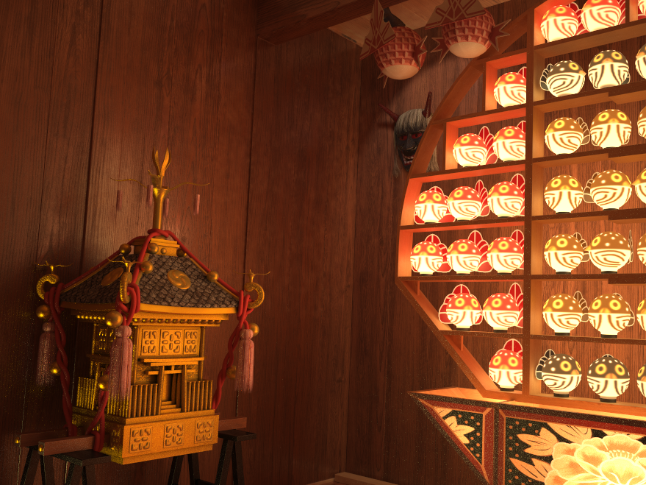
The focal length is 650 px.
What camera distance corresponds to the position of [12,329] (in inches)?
94.5

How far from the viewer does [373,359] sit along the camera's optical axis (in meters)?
3.61

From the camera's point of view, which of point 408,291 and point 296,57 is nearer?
point 408,291

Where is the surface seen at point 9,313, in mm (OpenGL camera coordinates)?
(-1110, -255, -2397)

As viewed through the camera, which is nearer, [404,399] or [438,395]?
[438,395]

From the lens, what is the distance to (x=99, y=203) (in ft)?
8.71

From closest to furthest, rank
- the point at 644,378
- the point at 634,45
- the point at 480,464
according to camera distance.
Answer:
the point at 644,378, the point at 480,464, the point at 634,45

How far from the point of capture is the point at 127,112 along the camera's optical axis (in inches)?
109

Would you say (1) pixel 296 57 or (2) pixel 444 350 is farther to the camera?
(1) pixel 296 57

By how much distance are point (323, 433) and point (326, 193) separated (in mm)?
1318

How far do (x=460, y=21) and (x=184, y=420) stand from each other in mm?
1738

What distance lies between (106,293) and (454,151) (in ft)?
4.73

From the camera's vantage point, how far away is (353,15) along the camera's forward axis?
3.01m

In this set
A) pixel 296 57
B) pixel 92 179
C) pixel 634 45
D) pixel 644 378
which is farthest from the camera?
pixel 296 57

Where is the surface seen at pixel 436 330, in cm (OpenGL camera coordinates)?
(46, -36, -262)

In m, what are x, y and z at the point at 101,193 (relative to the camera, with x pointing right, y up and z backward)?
(-0.88, 0.19, -2.66)

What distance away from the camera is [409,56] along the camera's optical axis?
8.44 ft

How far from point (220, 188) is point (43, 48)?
0.93 m

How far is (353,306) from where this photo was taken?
3753mm

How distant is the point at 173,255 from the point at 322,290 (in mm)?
1260

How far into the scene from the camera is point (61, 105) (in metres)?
2.57

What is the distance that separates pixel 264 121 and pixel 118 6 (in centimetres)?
86

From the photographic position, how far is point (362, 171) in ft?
12.5
